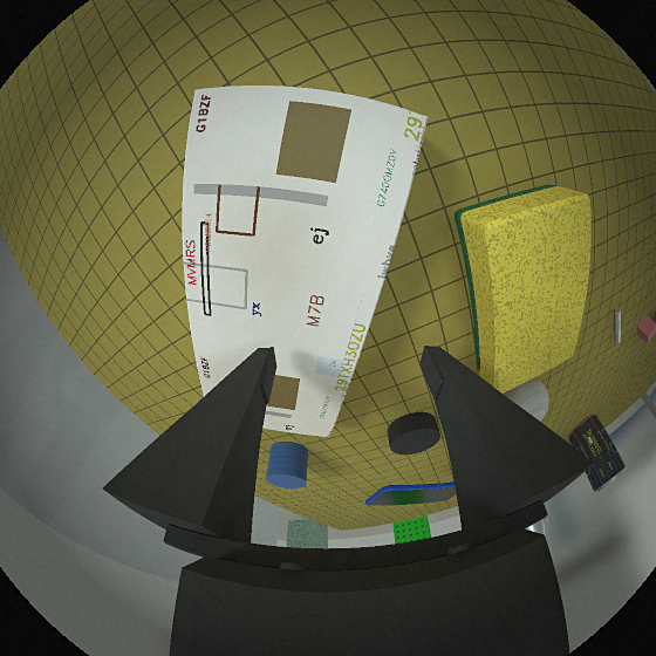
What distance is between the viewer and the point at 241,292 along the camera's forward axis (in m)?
0.103

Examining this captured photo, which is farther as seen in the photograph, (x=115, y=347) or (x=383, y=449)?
(x=383, y=449)

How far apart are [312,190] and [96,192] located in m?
0.135

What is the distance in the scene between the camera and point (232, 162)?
0.073 metres

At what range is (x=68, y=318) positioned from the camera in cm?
13.8

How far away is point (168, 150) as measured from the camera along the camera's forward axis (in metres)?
0.084

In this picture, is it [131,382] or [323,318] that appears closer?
[323,318]

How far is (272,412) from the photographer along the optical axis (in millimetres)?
150

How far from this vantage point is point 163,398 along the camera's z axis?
0.185 metres

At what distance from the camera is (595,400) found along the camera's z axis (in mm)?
210

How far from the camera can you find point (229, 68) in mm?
63

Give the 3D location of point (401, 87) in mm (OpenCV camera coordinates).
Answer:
(32, -104, 71)

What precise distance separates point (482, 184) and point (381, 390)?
14.3 cm

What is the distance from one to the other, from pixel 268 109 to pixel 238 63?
4.6 cm

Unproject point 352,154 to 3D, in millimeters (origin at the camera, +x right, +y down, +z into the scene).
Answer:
(8, -60, 73)

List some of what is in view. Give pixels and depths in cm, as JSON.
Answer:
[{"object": "phone", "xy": [411, 494], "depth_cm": 29.1}, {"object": "can", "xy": [582, 443], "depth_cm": 22.0}, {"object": "sponge", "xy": [526, 279], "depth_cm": 8.8}, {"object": "box", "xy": [292, 236], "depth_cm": 9.0}, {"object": "ball", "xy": [531, 397], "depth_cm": 13.9}, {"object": "cylinder", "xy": [287, 465], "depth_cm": 19.1}]

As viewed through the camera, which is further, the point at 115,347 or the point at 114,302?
the point at 115,347
